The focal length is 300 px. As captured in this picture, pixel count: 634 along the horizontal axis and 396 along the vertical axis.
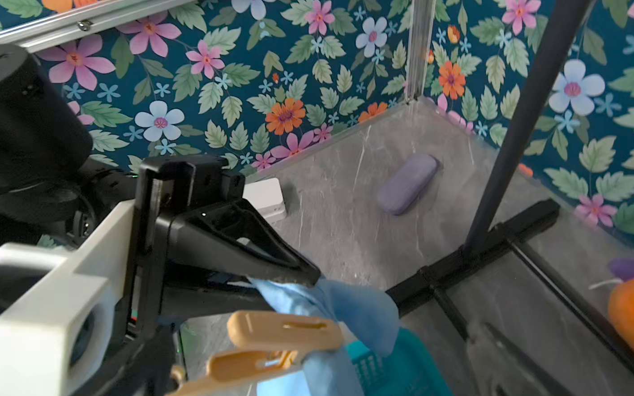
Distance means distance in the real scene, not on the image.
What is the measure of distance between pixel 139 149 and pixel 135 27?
0.23 metres

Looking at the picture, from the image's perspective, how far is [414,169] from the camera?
638 mm

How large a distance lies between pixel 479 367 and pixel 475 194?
618mm

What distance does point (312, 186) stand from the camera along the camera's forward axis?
69.8 cm

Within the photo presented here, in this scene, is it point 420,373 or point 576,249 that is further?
point 576,249

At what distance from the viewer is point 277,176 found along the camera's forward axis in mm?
732

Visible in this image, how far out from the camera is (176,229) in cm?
15.5

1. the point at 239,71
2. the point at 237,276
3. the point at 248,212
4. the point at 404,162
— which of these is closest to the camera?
the point at 237,276

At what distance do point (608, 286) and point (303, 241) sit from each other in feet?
1.65

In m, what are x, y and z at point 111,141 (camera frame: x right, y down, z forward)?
(-0.397, -0.104, 0.567)

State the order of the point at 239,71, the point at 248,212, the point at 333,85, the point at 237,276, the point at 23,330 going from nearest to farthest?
the point at 23,330, the point at 237,276, the point at 248,212, the point at 239,71, the point at 333,85

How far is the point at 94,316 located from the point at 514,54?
697 millimetres

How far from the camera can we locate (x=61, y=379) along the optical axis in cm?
9.1

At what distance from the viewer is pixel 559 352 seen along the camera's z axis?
454 millimetres

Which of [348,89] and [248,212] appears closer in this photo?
[248,212]

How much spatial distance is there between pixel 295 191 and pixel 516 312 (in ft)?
1.48

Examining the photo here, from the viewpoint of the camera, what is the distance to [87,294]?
102 mm

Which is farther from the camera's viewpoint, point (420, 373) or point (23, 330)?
point (420, 373)

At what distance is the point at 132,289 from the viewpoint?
0.16 metres

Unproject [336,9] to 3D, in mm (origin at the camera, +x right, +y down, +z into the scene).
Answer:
(42, -372, 604)

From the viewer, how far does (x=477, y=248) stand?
469 mm

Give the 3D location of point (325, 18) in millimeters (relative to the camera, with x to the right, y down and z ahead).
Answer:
(17, -355, 605)

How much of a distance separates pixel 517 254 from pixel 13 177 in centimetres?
62.9
